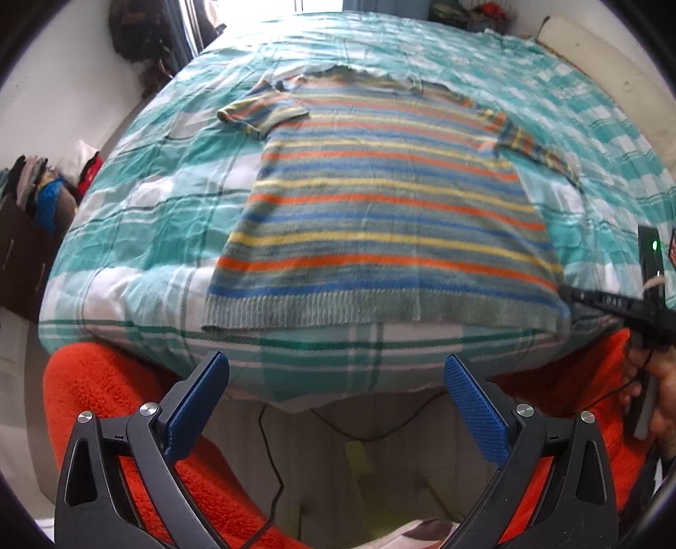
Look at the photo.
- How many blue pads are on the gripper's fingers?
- Two, one on each finger.
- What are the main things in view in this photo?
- A striped sweater laid out on a bed with a checked cover, two gripper fingers, red fabric, cables, a hand holding a black device, and piles of clothes in the background.
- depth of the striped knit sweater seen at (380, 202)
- approximately 10 inches
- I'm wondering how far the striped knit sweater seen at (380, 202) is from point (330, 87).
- approximately 12 inches
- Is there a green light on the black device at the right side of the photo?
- Yes, near its top.
